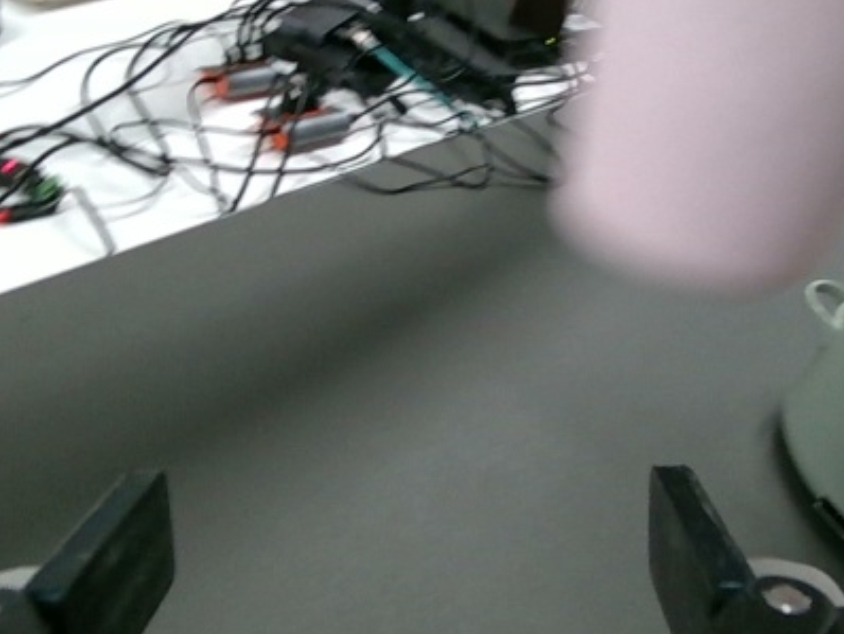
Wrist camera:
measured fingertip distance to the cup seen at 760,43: 0.135 m
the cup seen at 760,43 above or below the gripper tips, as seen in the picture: above
